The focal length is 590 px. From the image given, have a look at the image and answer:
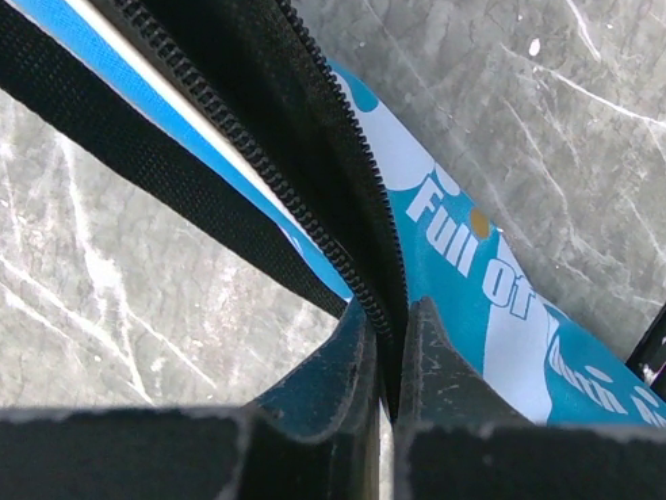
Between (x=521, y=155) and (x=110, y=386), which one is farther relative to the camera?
(x=110, y=386)

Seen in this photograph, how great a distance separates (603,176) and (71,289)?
269 mm

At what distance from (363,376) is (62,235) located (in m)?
0.25

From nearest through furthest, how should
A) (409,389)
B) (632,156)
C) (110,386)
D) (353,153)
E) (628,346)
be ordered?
(409,389), (353,153), (632,156), (628,346), (110,386)

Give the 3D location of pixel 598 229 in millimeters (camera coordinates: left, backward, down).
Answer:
(-137, -284, -10)

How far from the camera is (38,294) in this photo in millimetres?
308

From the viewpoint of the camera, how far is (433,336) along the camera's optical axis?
10.9 cm

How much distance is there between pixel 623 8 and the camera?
0.26 meters

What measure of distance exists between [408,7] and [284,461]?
0.848ft

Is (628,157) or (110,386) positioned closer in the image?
(628,157)

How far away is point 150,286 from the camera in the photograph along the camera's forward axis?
30.4cm

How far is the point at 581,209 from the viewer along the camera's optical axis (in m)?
0.28

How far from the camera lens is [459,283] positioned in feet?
0.57

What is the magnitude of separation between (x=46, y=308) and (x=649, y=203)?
0.31m

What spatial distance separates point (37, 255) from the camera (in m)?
0.30

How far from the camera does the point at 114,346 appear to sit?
31.2 cm

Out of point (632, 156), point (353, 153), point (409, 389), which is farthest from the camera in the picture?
point (632, 156)

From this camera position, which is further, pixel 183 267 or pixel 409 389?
pixel 183 267

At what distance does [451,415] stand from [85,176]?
10.21 inches

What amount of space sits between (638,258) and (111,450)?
30.4cm

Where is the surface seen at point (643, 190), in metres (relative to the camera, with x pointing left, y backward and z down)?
(-0.159, -0.278, -0.030)

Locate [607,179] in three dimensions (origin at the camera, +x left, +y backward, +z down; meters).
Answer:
(-0.139, -0.278, -0.036)

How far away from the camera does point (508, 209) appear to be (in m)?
0.28
